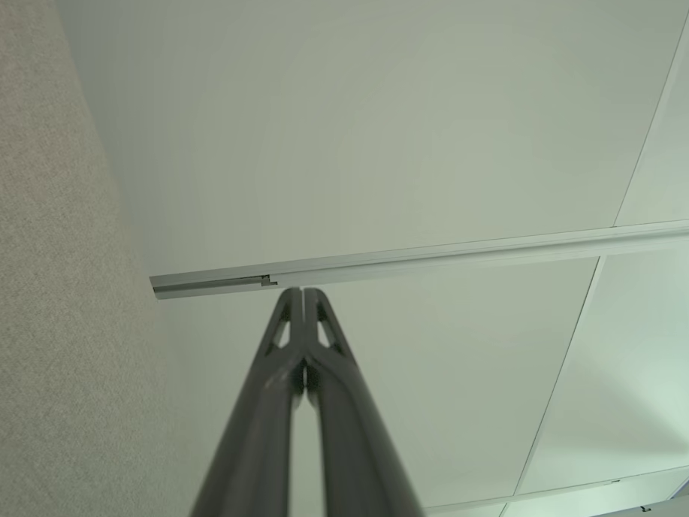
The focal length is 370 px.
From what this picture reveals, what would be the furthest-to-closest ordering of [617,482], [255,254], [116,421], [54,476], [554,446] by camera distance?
[617,482]
[554,446]
[255,254]
[116,421]
[54,476]

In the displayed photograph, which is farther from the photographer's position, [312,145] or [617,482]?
[617,482]

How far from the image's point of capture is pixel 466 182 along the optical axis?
740mm

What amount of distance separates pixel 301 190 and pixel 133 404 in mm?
475

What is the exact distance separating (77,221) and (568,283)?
3.246 ft

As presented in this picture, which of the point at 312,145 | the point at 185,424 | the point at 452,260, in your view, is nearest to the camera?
the point at 185,424

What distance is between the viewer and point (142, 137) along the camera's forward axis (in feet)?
1.950

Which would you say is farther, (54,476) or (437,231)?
(437,231)

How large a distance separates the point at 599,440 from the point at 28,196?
1.671m

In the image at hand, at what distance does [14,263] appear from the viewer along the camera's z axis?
0.641ft

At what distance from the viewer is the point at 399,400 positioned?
3.348 ft

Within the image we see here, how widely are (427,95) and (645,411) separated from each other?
4.273ft

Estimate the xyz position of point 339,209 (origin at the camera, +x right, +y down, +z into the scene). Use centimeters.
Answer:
(-1.1, -9.6, 72.7)

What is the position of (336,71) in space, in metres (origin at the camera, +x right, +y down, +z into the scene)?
(-0.012, -0.303, 0.603)

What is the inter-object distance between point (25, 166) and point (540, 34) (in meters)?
0.731

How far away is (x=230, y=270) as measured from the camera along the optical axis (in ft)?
2.466

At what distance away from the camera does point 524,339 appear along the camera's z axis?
984 mm

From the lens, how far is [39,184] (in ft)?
0.750

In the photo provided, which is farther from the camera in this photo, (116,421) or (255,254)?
(255,254)

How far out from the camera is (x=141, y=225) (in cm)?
66.6

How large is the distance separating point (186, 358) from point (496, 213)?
0.765 meters

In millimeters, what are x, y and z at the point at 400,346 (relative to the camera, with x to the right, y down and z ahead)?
(139, 221, 929)

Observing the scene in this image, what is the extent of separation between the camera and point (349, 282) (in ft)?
2.698
